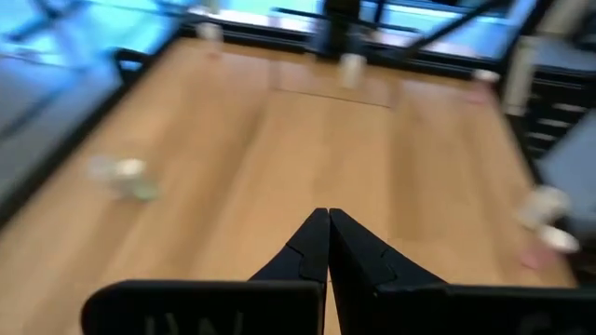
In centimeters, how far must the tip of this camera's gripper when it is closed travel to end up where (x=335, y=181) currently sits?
29.2

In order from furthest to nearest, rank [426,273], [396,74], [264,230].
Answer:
[396,74]
[264,230]
[426,273]

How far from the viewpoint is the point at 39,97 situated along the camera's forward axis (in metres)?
1.85

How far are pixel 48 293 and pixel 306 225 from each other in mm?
389

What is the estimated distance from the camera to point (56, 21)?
8.091 ft

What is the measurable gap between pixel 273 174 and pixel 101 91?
2059 millimetres

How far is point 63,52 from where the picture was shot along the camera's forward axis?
2.19 meters

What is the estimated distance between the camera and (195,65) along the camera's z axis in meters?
0.63

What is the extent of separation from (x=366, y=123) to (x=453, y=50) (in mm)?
432

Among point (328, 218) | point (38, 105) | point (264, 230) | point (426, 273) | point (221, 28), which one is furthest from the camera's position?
point (38, 105)

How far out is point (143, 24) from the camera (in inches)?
101.31

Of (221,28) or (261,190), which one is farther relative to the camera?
(221,28)

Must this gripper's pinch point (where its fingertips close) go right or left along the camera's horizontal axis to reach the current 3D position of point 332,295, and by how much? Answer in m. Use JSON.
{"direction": "right", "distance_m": 0.023}

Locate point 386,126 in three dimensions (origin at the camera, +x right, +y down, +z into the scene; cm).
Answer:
(13.6, -7.1, 47.9)

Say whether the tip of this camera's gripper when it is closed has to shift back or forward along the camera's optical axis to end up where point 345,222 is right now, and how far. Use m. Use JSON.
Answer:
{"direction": "back", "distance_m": 0.021}

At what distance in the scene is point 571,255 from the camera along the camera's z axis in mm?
399

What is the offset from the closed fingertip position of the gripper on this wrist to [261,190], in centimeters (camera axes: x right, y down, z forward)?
(-6.0, 0.6, 27.3)

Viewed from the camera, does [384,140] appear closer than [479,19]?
Yes

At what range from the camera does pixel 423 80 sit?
0.67 meters

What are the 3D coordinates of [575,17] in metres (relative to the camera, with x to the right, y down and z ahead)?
(2.364, -1.321, 2.571)

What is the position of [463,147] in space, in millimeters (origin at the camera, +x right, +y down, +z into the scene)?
(287, -41, 529)

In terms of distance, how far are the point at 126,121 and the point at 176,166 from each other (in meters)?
0.14

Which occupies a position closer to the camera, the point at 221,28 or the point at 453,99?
the point at 453,99

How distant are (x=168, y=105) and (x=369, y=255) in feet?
1.82

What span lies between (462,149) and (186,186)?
46.2 cm

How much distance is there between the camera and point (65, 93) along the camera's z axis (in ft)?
6.24

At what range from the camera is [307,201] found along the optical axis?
1.235 feet
